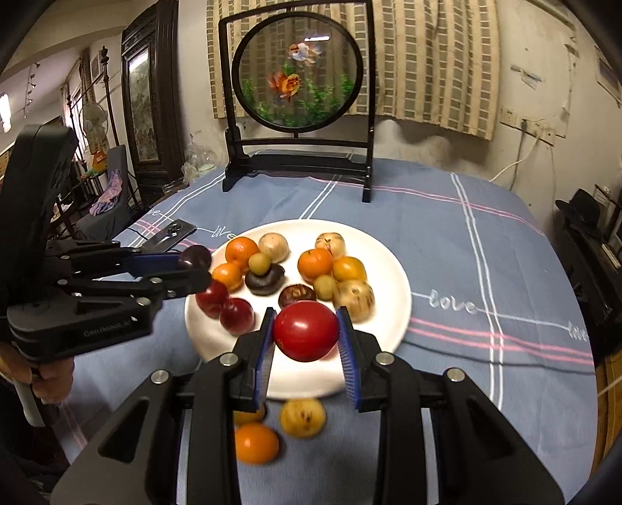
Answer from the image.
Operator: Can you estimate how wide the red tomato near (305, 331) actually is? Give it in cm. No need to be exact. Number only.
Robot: 3
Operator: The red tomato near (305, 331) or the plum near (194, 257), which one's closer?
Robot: red tomato
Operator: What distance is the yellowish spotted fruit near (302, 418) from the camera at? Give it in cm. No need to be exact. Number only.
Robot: 15
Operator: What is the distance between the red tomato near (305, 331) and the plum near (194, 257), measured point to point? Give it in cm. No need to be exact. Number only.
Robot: 11
